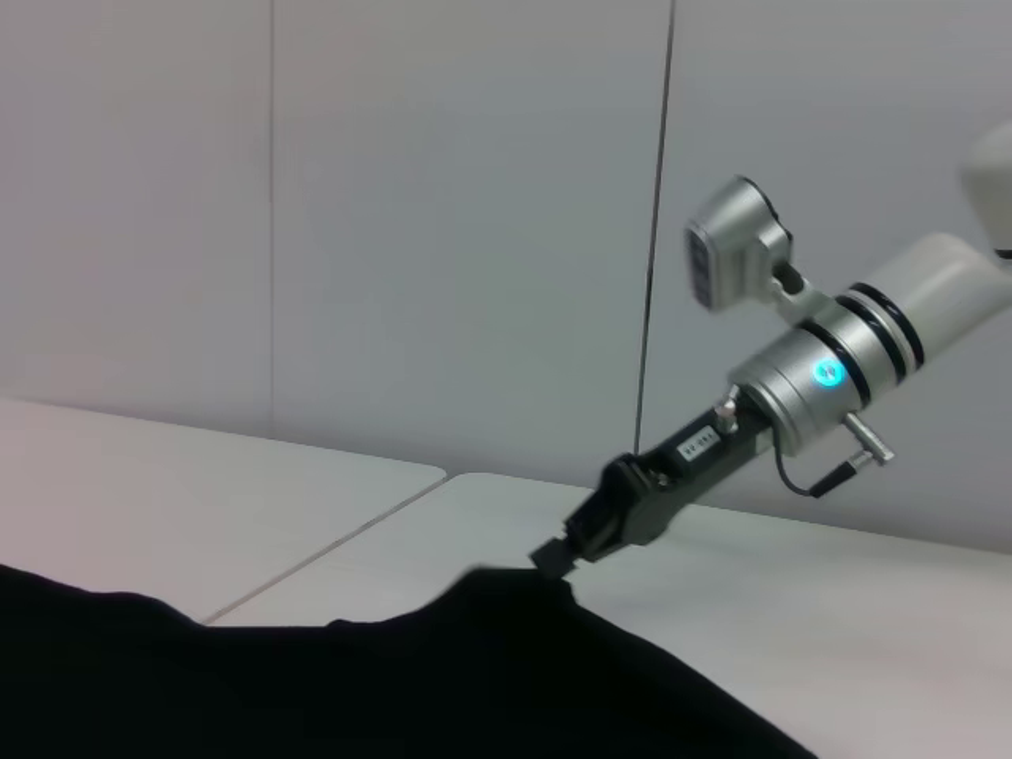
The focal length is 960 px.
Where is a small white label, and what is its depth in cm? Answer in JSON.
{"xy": [704, 438], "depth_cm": 52.7}
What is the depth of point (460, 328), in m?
0.886
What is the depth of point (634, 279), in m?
0.828
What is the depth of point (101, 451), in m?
0.882
